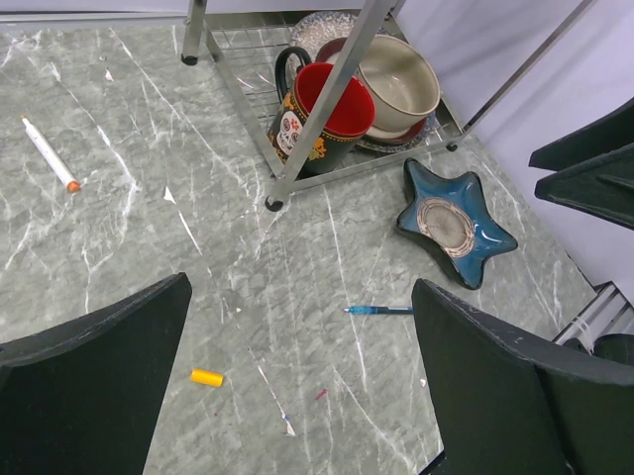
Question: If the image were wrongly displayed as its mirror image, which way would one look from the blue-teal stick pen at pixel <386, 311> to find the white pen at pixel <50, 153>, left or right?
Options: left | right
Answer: right

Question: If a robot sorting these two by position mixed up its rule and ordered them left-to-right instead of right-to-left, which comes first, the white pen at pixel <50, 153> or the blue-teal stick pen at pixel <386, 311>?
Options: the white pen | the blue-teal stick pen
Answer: the white pen

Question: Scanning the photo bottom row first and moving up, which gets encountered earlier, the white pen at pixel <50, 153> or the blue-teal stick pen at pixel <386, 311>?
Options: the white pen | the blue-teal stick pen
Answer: the blue-teal stick pen

